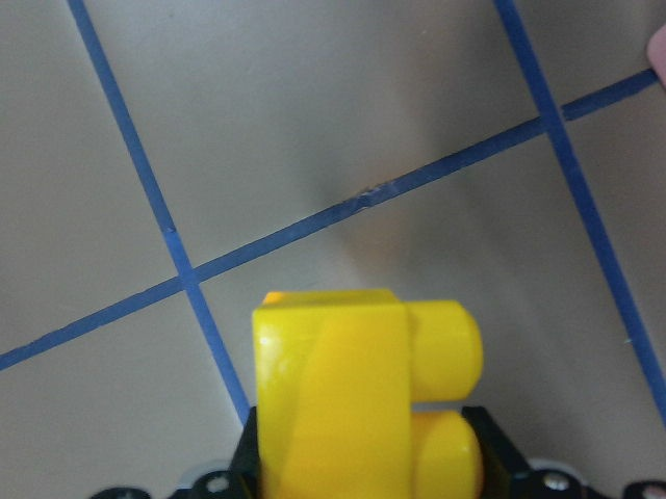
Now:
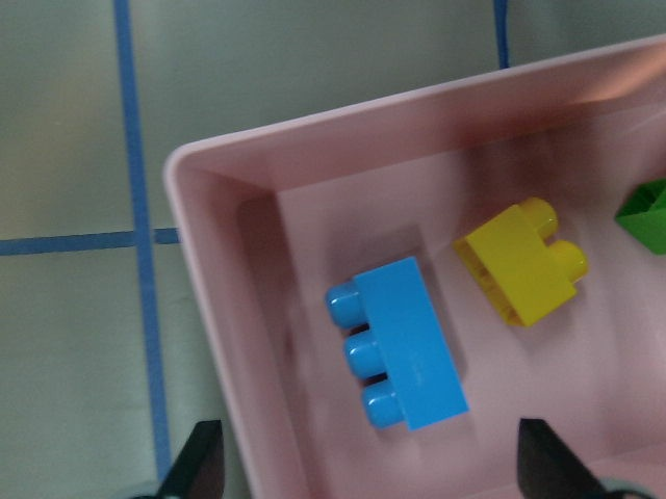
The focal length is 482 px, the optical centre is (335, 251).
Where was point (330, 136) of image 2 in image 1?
out of view
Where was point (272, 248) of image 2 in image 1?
out of view
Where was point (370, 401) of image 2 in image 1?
out of view
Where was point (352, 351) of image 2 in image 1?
out of view
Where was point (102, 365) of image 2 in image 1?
[549, 266]
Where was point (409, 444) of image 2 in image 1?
out of view
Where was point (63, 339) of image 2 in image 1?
[500, 253]
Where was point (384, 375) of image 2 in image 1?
out of view
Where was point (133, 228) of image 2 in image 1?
[535, 114]
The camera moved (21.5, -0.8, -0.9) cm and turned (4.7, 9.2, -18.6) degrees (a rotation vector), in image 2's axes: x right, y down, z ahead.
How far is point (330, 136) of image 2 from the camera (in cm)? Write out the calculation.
Match in image 1: out of view, so can't triangulate
Depth by eye ≈ 22.5 cm
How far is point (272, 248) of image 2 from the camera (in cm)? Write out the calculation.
Match in image 1: out of view, so can't triangulate
Depth by eye ≈ 30.8 cm
